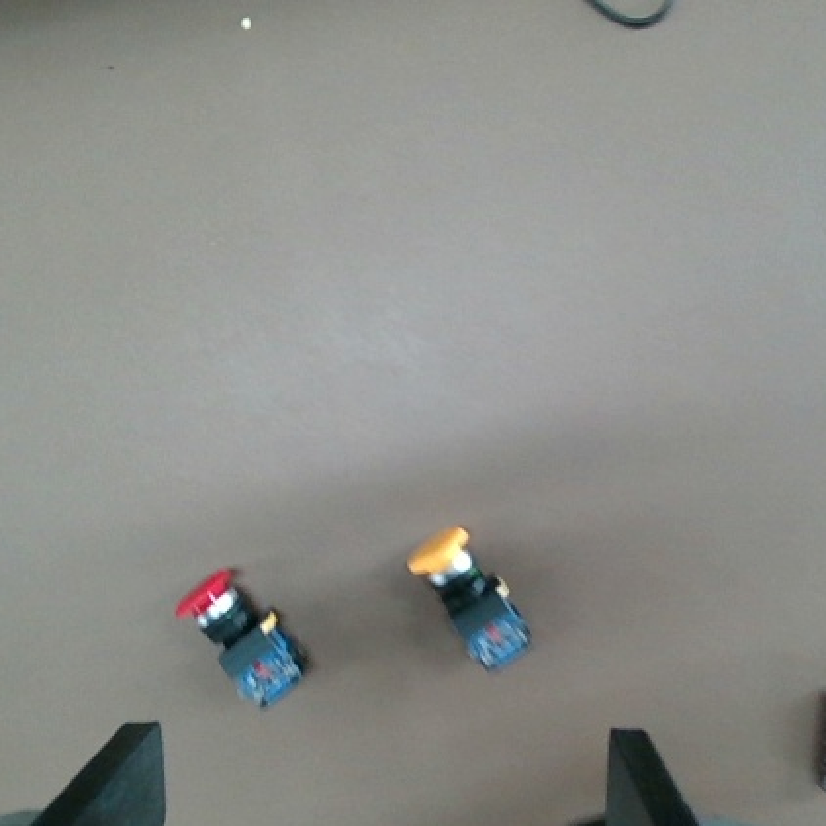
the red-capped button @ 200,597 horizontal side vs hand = left
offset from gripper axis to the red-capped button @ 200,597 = left by 12.6 cm, then down by 4.3 cm
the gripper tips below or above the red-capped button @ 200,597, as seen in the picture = below
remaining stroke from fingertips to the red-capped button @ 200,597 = 26.8 cm
